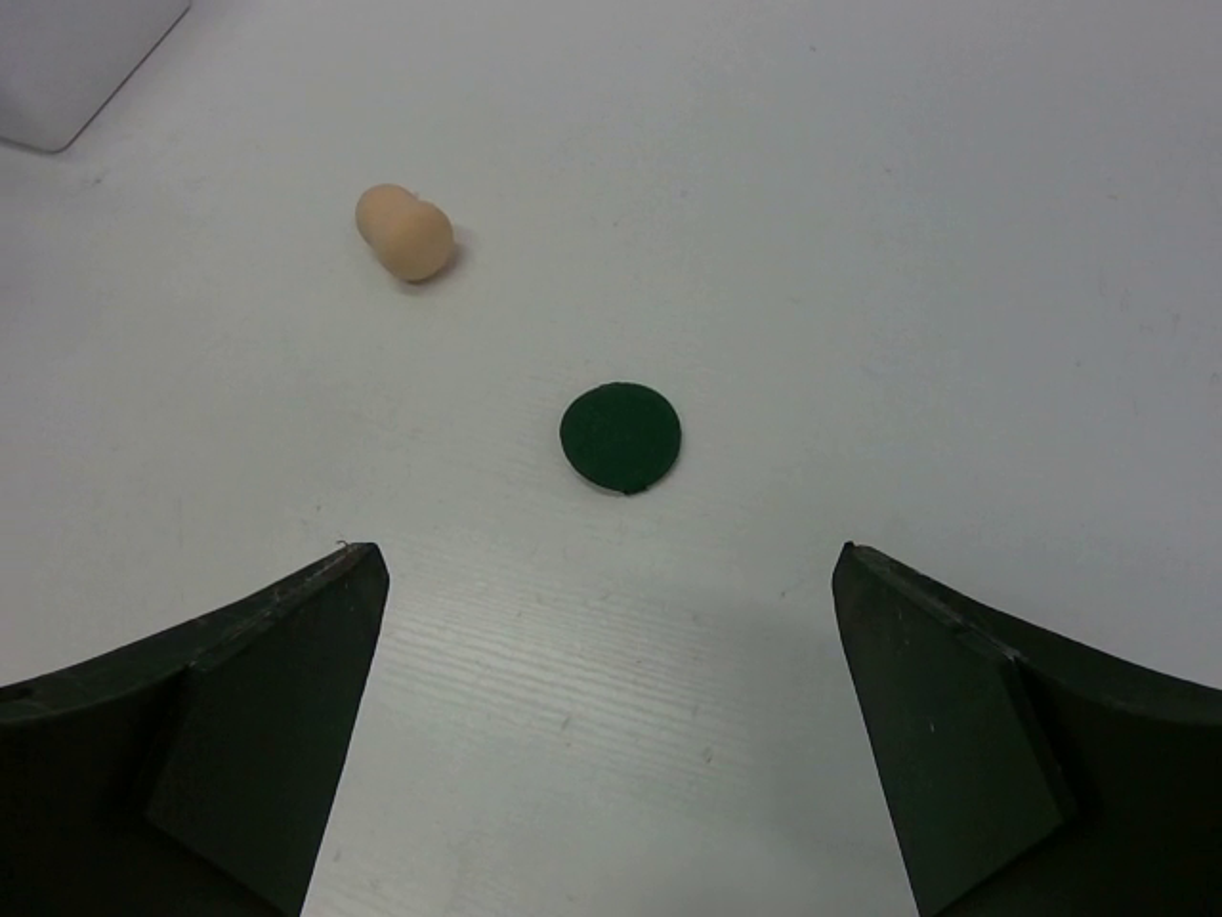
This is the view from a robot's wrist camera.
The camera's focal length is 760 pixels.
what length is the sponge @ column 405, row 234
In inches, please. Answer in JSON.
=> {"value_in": 2}
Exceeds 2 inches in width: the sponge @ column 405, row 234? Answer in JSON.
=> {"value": false}
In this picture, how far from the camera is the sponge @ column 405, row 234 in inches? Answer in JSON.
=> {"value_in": 14}
